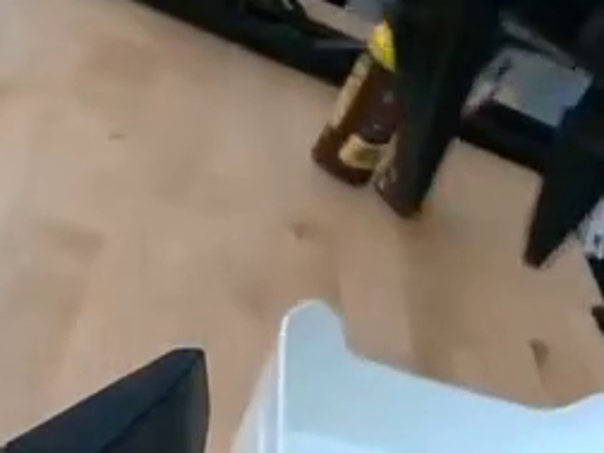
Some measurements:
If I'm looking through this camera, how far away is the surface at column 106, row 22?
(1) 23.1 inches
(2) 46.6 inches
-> (1) 23.1 inches
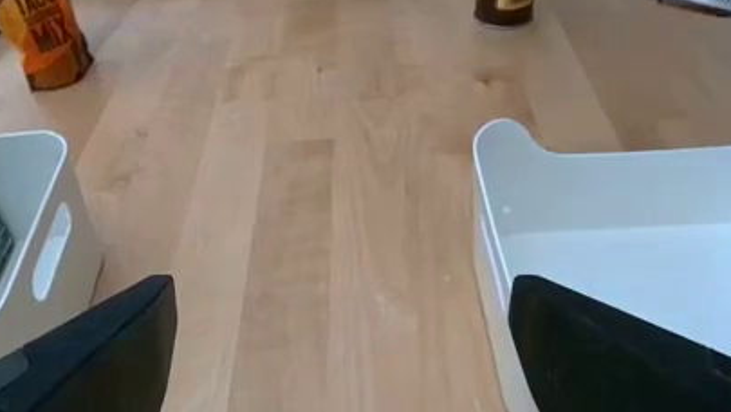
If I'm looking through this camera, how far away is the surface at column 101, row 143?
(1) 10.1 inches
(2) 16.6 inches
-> (2) 16.6 inches
